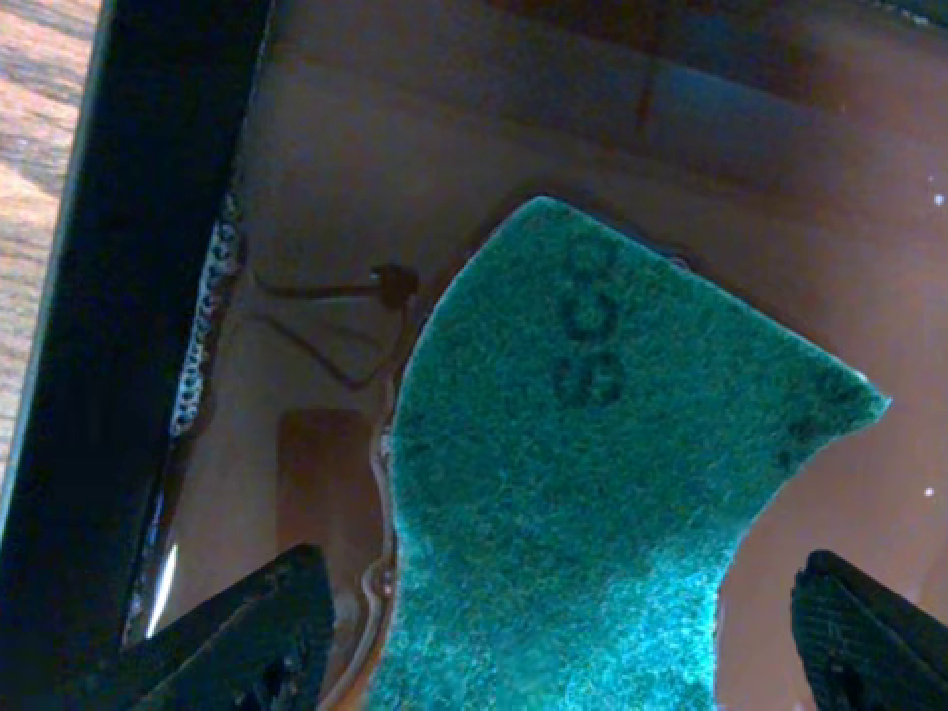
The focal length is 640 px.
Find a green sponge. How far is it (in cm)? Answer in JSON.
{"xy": [599, 474], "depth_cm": 9.9}
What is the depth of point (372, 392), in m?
0.114
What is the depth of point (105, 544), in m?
0.096
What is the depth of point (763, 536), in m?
0.129
